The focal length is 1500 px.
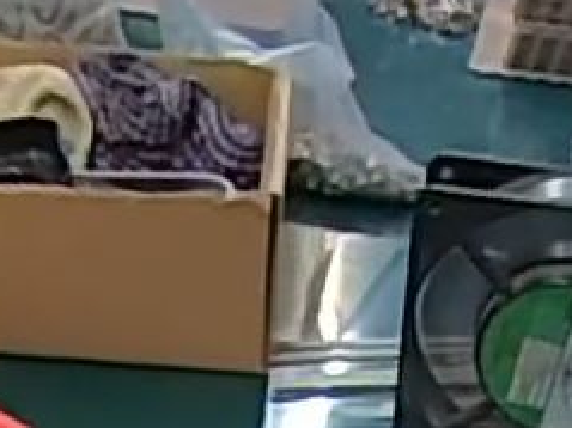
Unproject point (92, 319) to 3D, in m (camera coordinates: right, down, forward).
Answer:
(-0.078, 0.043, 0.611)

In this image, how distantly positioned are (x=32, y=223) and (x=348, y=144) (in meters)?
0.253

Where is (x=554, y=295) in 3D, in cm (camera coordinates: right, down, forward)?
(9.4, 2.9, 52.5)

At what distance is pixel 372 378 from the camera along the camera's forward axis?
634 mm

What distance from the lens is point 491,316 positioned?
0.535 m

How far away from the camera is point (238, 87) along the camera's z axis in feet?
2.360

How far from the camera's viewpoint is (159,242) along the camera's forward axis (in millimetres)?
589

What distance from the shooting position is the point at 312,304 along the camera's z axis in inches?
31.57

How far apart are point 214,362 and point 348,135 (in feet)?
0.635

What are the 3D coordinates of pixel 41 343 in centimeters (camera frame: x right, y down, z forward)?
(-9.9, 5.3, 61.7)

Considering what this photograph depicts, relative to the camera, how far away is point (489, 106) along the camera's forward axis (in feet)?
3.330

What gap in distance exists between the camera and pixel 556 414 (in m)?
0.543

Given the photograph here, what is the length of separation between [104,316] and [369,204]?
23.0cm

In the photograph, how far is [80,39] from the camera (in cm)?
72.4
